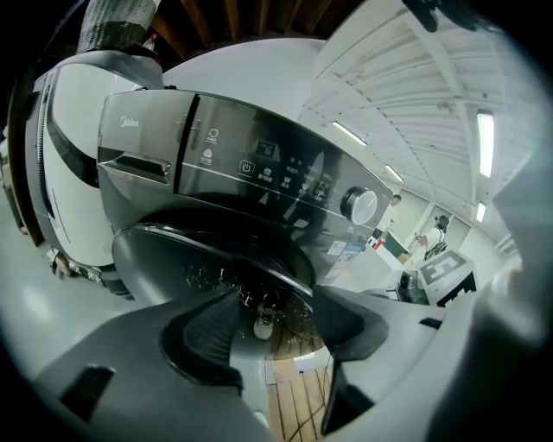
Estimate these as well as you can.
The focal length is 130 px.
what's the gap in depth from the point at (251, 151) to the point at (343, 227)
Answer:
By about 83 mm.
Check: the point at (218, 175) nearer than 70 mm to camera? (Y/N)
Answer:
N.
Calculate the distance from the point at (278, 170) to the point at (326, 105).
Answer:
Just about 3873 mm.
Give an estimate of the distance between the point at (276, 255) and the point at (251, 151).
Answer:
About 168 mm, straight-line.
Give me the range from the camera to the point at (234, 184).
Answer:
The depth is 159 mm.
